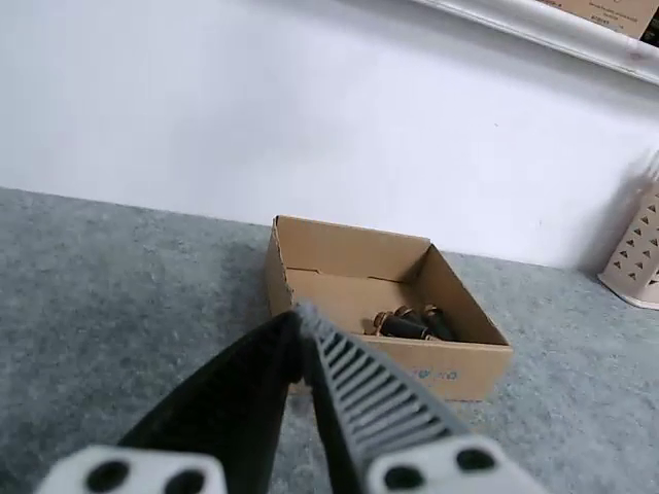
Question: I want the one farther from the camera, point x=312, y=365 or point x=387, y=150.
Answer: point x=387, y=150

Question: Compute the depth of point x=172, y=159 in camera coordinates. Measure in mm. Digits only.
Answer: 432

Question: Depth to point x=288, y=274, please. Measure in mm. Digits only.
Answer: 411

Question: How much farther into the scene does point x=108, y=162 lie than point x=298, y=435? Measure in mm. Digits only.
Answer: 153

Question: Camera distance of point x=603, y=177? Measure in mm. Digits only.
Answer: 559

Question: Straight-line distance, point x=298, y=435 to point x=108, y=162? Measure in mm. Digits only.
Answer: 301

